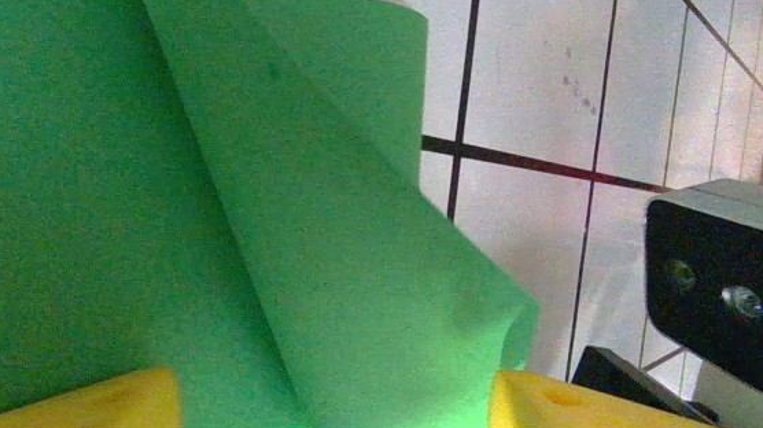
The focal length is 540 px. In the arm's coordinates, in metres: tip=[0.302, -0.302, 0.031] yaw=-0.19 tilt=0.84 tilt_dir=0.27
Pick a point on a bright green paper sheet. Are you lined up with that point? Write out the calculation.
Bright green paper sheet: pixel (136, 248)
Spot straight below the gripper: (255, 358)
Error right in the picture ≈ -0.024 m
Error up in the picture ≈ 0.026 m
Picture right, in the arm's axes = (cos(yaw), sin(yaw)) = (cos(-0.19), sin(-0.19)) = (0.982, -0.189)
Picture up, in the arm's axes = (-sin(yaw), cos(yaw)) = (0.189, 0.982)
Move = error right × picture right + error up × picture up = -0.024 × (0.982, -0.189) + 0.026 × (0.189, 0.982) = (-0.019, 0.030) m
Goal = tip + move = (0.302, -0.302) + (-0.019, 0.030) = (0.283, -0.272) m
Distance to move = √((-0.019)² + 0.030²) = 0.036 m
Lined up (within 0.02 m)? 0.036 ≥ 0.02, so no
